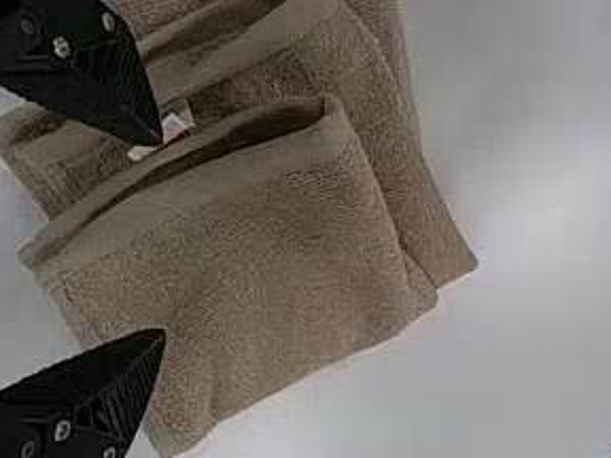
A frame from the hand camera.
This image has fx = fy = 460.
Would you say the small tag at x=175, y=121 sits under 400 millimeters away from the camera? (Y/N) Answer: Y
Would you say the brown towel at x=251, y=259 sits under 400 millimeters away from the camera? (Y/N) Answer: Y
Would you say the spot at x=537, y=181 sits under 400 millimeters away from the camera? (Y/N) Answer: Y
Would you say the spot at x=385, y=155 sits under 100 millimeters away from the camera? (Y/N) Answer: N
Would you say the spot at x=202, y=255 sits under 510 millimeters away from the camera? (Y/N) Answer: Y
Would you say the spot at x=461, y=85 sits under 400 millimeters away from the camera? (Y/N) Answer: Y
